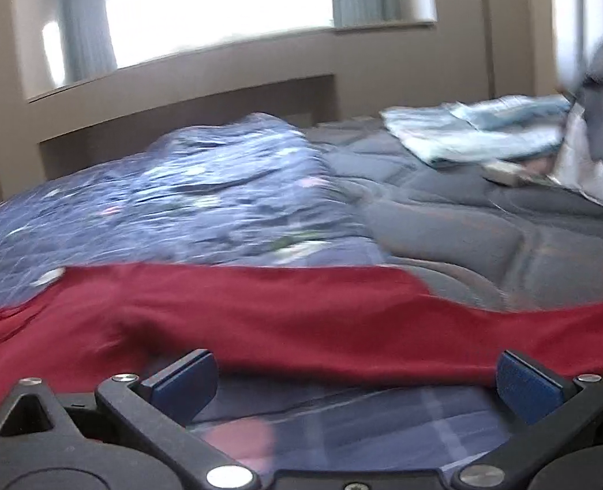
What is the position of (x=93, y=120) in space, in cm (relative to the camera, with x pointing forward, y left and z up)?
(163.3, 90.0, 52.0)

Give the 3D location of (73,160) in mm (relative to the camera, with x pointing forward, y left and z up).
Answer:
(1881, 1134, 410)

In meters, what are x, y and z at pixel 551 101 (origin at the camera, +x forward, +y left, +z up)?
(0.892, -0.609, 0.363)

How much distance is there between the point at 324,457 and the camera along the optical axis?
7.94 inches

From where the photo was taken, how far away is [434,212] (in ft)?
1.794

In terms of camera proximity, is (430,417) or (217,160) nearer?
(430,417)

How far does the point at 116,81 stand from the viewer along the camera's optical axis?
1589 millimetres

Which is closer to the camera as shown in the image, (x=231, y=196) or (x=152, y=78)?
(x=231, y=196)

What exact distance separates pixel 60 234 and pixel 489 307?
702 millimetres

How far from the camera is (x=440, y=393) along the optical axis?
8.88 inches

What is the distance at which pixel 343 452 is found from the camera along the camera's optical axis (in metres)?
0.202

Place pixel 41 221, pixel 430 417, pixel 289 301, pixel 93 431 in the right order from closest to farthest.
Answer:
pixel 93 431
pixel 430 417
pixel 289 301
pixel 41 221

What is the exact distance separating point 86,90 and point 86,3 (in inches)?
25.15

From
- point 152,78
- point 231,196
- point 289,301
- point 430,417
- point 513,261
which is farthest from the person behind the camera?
point 152,78

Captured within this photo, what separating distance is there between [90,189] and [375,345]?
0.934 m

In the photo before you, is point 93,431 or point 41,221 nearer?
point 93,431

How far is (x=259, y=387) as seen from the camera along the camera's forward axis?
259mm

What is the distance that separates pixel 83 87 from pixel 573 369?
189.2 centimetres

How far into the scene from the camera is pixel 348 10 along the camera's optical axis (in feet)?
6.524

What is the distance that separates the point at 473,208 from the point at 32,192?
121.8cm

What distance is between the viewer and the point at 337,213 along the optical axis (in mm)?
498

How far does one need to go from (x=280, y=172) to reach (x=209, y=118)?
1265 mm

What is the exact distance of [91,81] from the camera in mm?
1567
